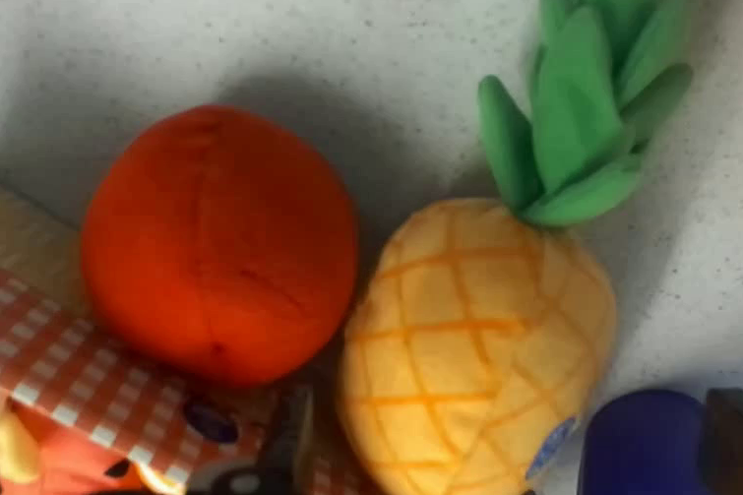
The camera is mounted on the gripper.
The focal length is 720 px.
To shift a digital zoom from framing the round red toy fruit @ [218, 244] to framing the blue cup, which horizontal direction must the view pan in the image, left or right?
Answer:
right
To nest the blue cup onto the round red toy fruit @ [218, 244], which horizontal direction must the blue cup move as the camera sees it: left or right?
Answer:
left
